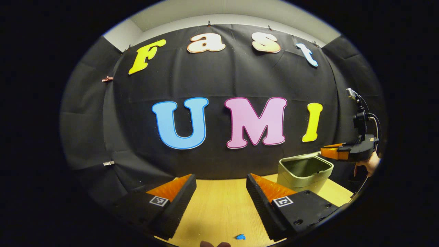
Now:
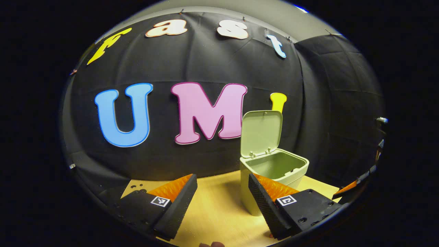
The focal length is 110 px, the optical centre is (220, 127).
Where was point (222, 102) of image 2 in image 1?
[266, 113]
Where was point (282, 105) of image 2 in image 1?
[318, 114]
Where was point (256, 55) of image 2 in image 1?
[291, 67]
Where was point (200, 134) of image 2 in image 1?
[248, 140]
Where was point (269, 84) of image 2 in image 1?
[306, 95]
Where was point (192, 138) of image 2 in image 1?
[241, 144]
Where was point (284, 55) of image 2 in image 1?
[316, 63]
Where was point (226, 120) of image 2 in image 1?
[270, 129]
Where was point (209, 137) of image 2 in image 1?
[255, 143]
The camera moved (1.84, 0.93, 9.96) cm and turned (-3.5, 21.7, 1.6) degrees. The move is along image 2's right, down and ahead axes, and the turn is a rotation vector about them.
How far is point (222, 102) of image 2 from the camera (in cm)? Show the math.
Match in image 1: (266, 113)
Lens distortion: small
Corrected for the turn = (266, 113) rotated by (3.5, -21.7, -1.6) degrees = (222, 107)
Parallax in y = 107 - 102 = 5 px, too small to triangulate
Depth ≈ 47.9 cm
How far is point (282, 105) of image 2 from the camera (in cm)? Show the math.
Match in image 1: (318, 114)
Lens distortion: too large to triangulate
Depth ≈ 61.9 cm
